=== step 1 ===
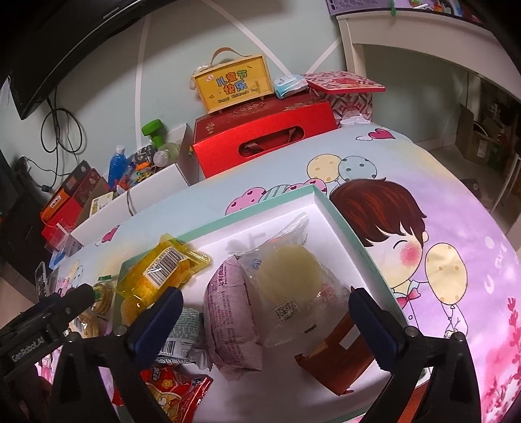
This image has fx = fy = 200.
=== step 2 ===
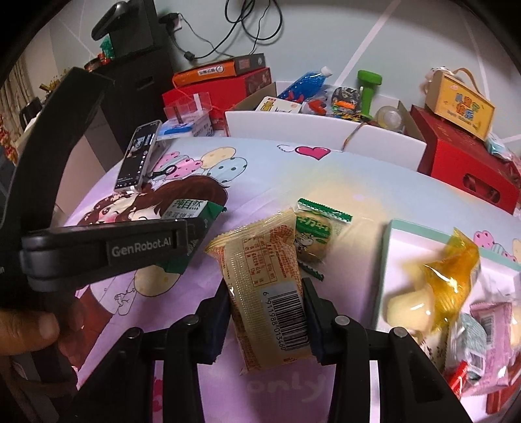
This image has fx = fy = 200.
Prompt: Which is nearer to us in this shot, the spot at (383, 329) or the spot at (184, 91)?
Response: The spot at (383, 329) is the nearer one.

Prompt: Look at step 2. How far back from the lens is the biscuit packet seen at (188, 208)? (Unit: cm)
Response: 17.4 centimetres, roughly.

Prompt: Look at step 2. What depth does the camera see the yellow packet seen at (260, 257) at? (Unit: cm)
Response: I'd say 10.6 centimetres.

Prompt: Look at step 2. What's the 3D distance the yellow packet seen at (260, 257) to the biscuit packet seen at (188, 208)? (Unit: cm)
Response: approx 10.2 centimetres

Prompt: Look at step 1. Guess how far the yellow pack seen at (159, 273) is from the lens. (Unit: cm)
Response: About 18.3 centimetres from the camera.

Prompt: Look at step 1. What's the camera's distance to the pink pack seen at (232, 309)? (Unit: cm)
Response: Looks like 13.9 centimetres.

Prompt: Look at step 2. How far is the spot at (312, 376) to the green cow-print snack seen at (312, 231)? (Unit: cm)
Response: Roughly 13.2 centimetres in a straight line.

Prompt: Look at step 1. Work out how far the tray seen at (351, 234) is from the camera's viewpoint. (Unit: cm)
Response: It's roughly 17.5 centimetres from the lens.

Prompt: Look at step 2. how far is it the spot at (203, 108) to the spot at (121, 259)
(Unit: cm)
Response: Around 56.8 centimetres.

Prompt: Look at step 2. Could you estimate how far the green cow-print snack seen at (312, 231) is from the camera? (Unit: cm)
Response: 18.7 centimetres.

